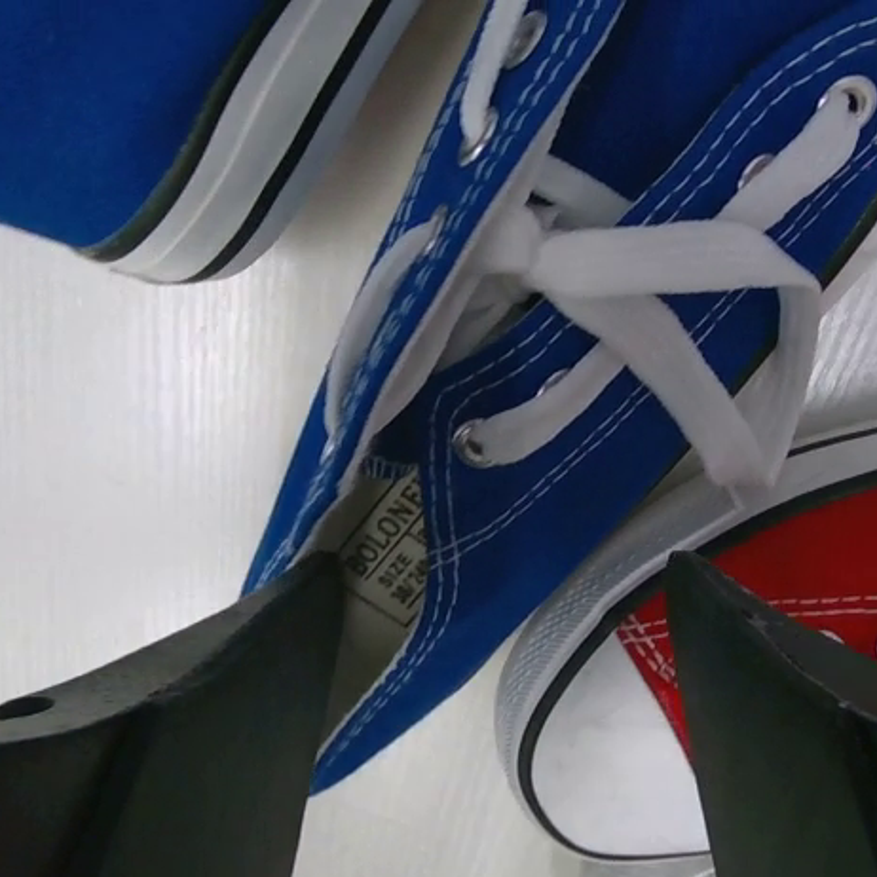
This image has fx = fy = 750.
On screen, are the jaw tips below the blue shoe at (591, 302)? yes
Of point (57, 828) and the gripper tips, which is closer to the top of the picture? the gripper tips
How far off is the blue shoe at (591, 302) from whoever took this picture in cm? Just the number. 11.3
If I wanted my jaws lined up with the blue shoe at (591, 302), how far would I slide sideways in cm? right 1.4
